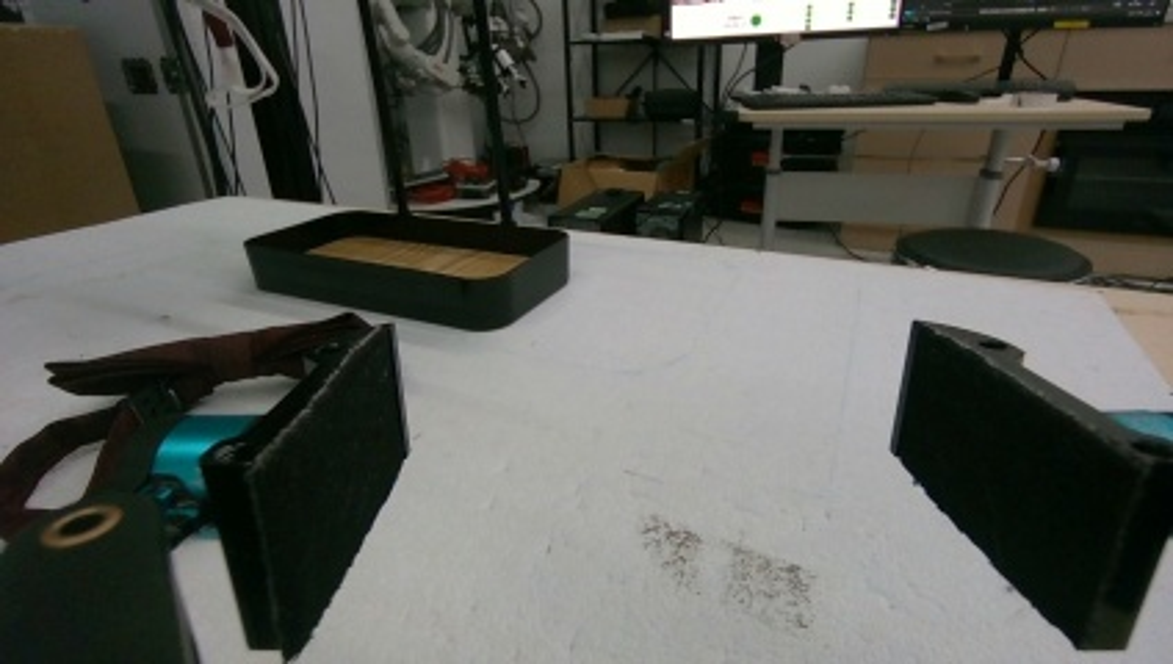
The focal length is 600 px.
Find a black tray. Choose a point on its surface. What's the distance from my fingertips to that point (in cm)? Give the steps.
Where the fingertips would meet: at (634, 366), depth ≈ 11.2 cm
Black tray: at (421, 291), depth ≈ 32.7 cm
Ahead = object depth − fingertip depth = 32.7 − 11.2 = 21.5 cm
Right of the fingertips ≈ -9.8 cm
Down from the fingertips ≈ -2.8 cm
Total distance = √(ahead² + right² + down²) = √(21.5² + (-9.8)² + (-2.8)²) = 23.8 cm
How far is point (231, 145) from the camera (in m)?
1.315
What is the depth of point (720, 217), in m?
2.902
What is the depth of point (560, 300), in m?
0.361
